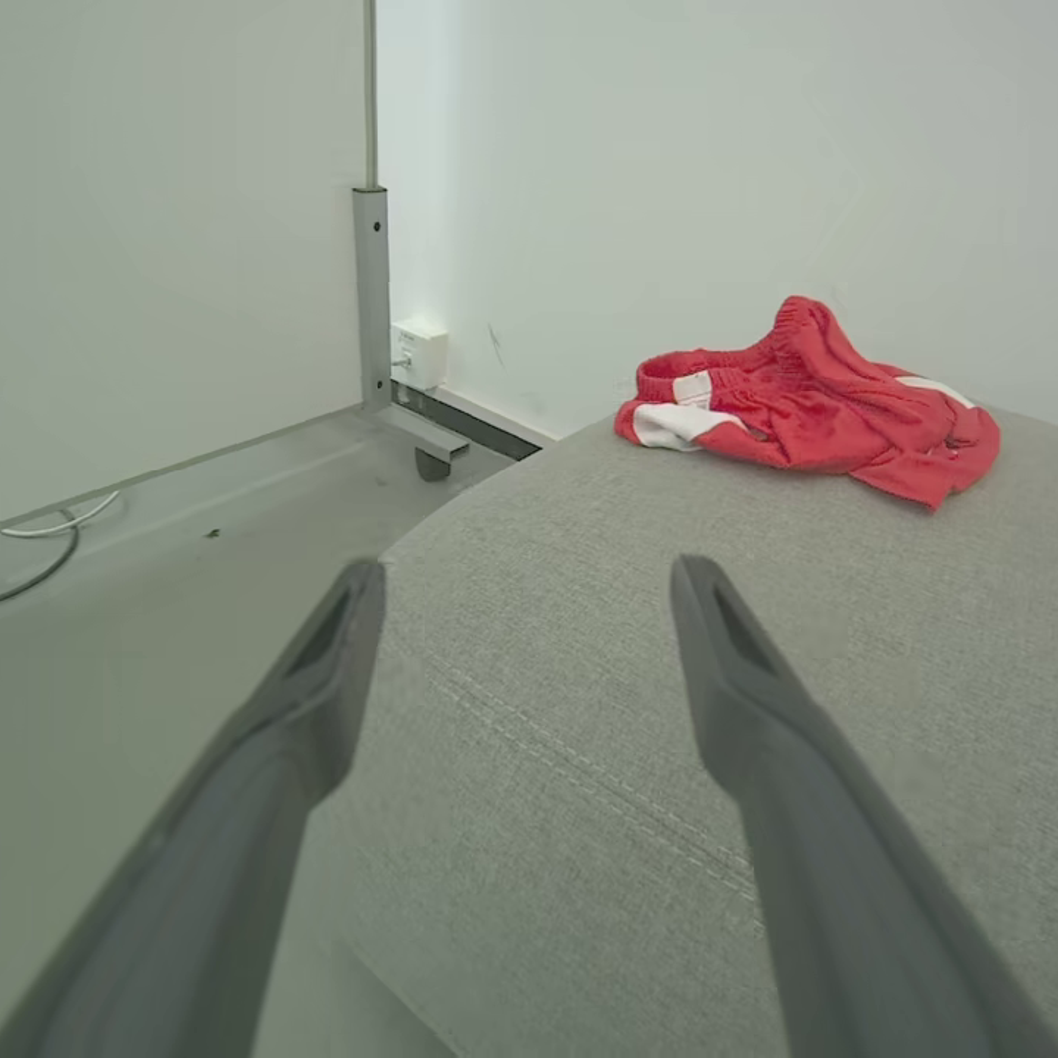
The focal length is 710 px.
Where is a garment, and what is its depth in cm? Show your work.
Location: (789, 406)
Endpoints: (659, 357), (998, 432)
Span in pixels = √((998 − 659)² + (432 − 357)²) = 347 px
Physical span ≈ 20.7 cm
Distance = focal length × physical span / span in pixels = 710 × 20.7 / 347 = 42.4 cm
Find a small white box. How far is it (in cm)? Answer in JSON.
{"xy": [418, 340], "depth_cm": 108.1}
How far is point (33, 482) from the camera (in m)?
0.728
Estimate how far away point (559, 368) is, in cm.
98.2
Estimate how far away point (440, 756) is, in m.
0.292
